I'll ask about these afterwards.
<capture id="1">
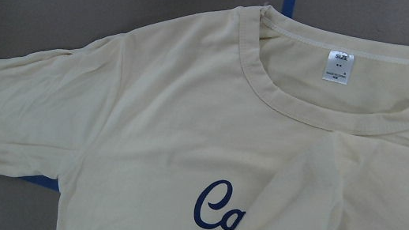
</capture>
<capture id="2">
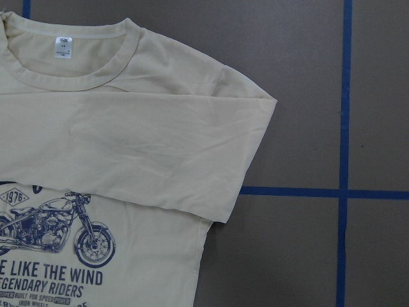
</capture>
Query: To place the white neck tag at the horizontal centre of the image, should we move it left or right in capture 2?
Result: Right
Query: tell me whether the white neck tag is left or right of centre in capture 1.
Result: Right
